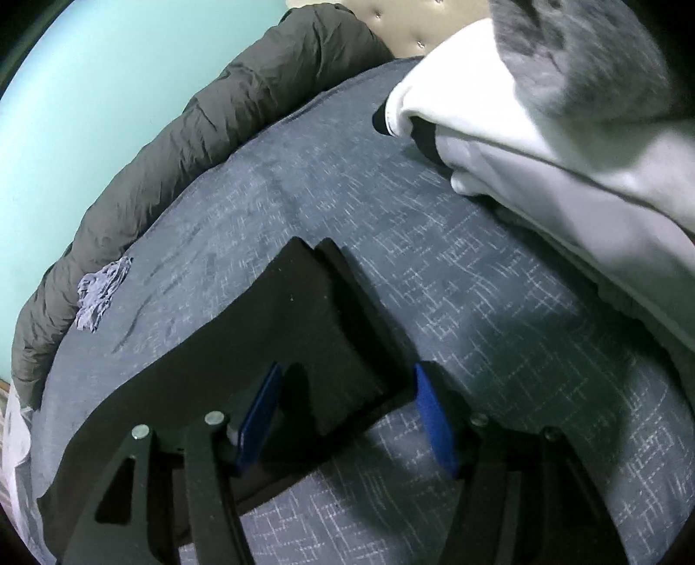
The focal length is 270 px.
> Is the spot at pixel (253, 347) nearer to the point the photo was taken from than the spot at pixel (429, 355)?
no
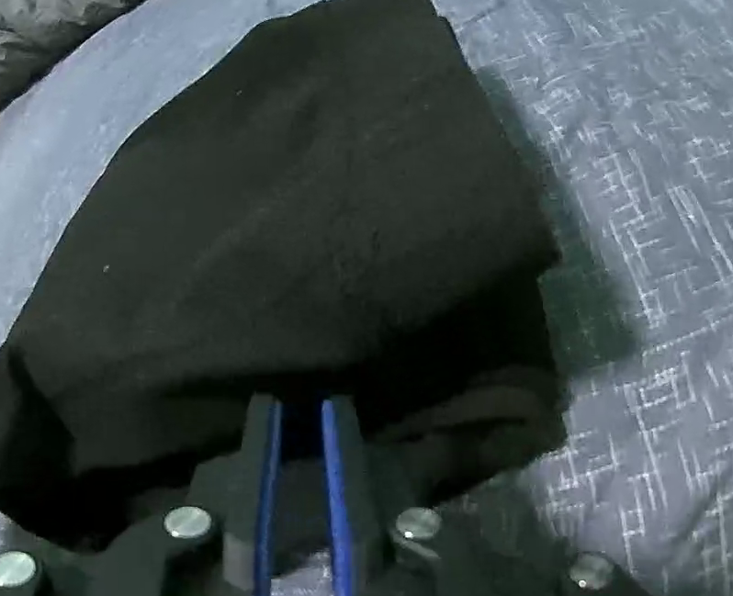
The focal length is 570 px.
> Is the spot at pixel (269, 80) nearer to the point the photo was taken from than the spot at pixel (689, 260)?
no
